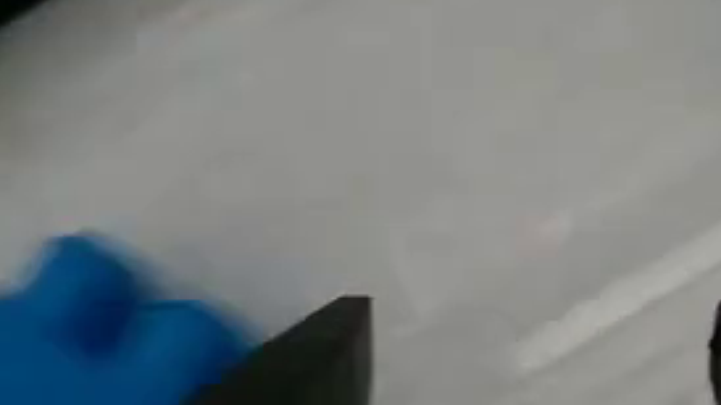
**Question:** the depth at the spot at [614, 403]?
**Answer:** 17cm.

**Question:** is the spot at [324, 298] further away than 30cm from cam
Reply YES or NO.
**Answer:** NO.

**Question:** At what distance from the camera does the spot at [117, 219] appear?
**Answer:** 23cm.

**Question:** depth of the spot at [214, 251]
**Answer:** 21cm.

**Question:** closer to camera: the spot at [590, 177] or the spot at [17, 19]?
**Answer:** The spot at [590, 177].

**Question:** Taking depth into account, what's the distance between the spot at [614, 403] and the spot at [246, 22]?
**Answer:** 14cm.

